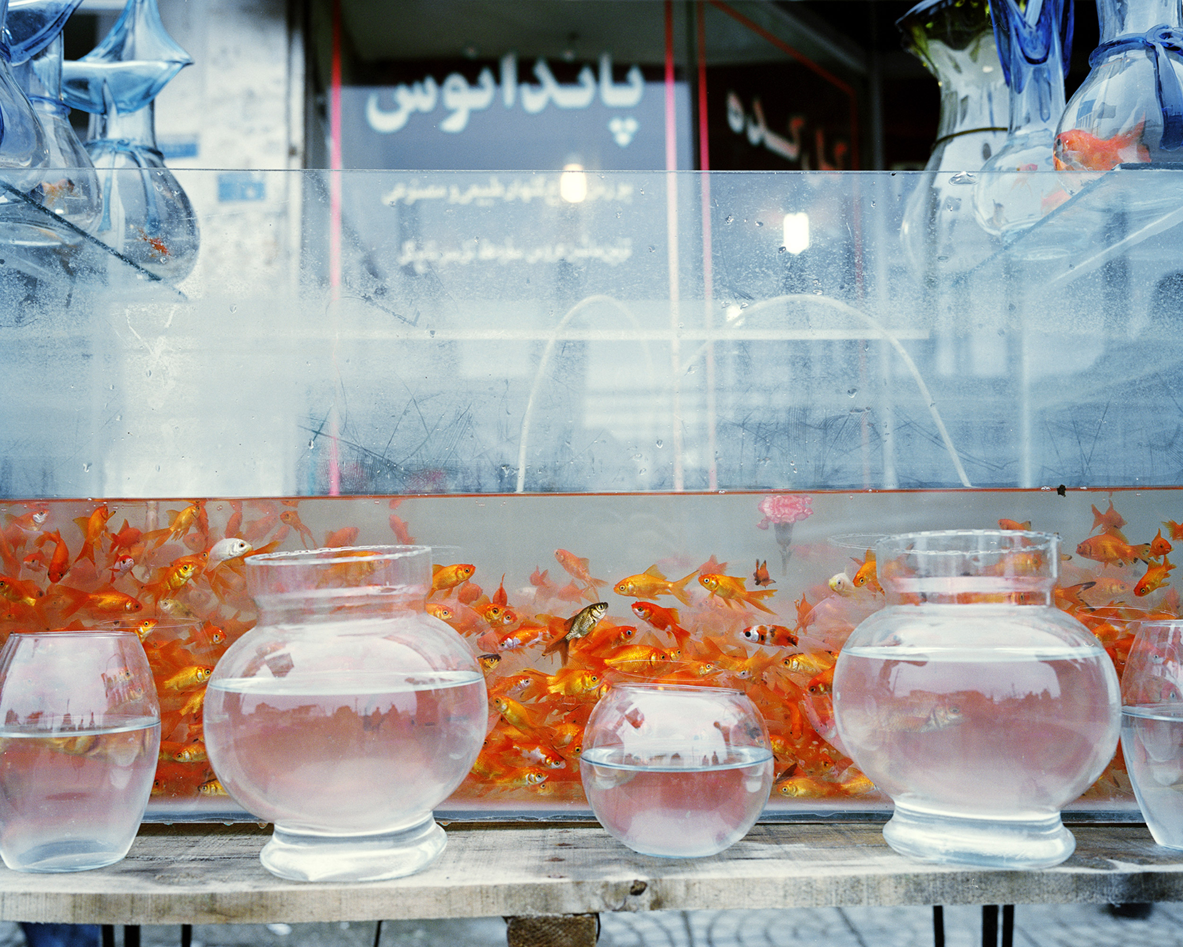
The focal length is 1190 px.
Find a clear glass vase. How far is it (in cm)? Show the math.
Location: (975, 699)
Endpoints: (954, 531), (999, 867)
Span in the image = √((999 − 954)² + (867 − 531)²) = 339 px
Real span ≈ 23.3 cm
Distance from the camera = focal length × real span ÷ span in the image = 1190 × 23.3 ÷ 339 = 81.8 cm
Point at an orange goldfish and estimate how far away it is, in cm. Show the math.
Location: (1099, 149)
Endpoints: (1052, 153), (1148, 148)
Span in the image = √((1148 − 1052)² + (153 − 148)²) = 96 px
Real span ≈ 8.0 cm
Distance from the camera = focal length × real span ÷ span in the image = 1190 × 8.0 ÷ 96 = 99.2 cm
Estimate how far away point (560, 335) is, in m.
0.99
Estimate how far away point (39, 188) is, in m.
0.97
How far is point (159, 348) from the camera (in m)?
0.97
